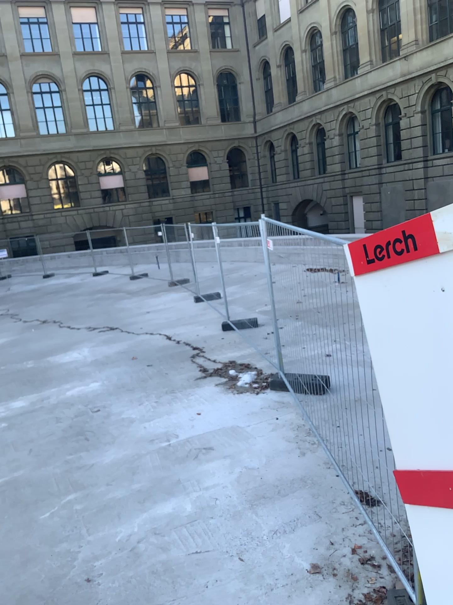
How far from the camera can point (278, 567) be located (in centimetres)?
316

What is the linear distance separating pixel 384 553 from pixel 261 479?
3.79ft

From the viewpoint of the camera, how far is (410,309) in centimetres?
198

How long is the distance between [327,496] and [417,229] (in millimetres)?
2603

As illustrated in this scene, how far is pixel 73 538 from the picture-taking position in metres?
3.62

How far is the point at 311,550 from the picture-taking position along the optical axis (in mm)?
3273

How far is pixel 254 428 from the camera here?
16.0 ft

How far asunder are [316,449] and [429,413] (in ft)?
8.60

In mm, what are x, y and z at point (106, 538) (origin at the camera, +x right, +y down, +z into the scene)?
(-845, 1718, 3574)

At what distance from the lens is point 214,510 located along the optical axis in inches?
147

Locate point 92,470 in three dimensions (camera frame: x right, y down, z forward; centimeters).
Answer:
(-119, 155, 449)

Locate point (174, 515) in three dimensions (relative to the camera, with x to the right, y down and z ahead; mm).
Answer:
(-376, 1622, 3736)

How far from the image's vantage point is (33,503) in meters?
4.11

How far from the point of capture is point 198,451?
4.58 metres

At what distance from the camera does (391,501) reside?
3654 mm
